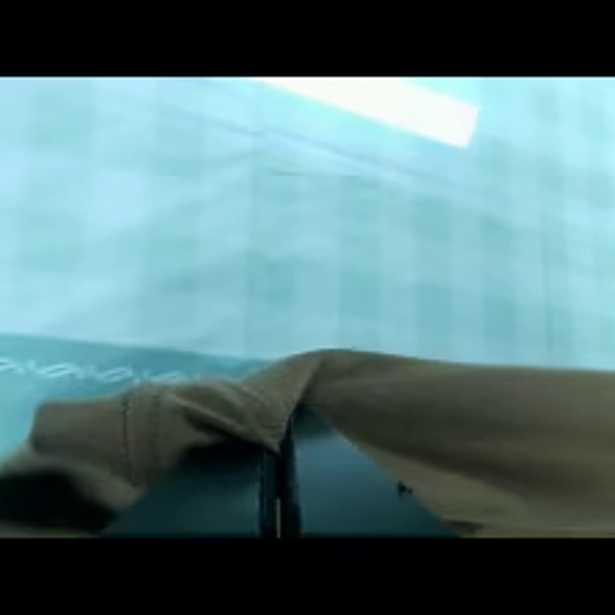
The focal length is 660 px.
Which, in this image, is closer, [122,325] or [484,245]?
[122,325]

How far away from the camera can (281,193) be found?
50.2 centimetres

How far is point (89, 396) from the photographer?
39.9 cm

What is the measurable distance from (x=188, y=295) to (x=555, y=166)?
1.394ft

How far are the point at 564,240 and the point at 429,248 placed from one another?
0.574ft

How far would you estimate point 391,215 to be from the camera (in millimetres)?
549

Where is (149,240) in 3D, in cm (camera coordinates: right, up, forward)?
(-9.2, 5.2, 44.3)

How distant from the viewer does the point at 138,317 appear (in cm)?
42.6

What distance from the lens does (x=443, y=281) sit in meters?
0.561

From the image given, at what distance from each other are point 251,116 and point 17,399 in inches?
10.61

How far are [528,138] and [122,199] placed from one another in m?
0.421

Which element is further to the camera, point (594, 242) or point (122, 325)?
point (594, 242)

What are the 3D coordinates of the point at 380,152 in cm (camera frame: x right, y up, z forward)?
(7.9, 14.0, 55.8)

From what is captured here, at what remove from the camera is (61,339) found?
40.0 cm

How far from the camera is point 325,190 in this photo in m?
0.522

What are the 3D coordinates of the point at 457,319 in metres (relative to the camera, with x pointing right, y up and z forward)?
(0.144, -0.001, 0.559)

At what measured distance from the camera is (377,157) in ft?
1.820

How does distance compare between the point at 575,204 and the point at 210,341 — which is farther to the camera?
the point at 575,204

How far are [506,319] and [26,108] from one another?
0.421 meters

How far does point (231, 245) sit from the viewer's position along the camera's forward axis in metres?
0.472

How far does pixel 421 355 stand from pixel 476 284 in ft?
0.312
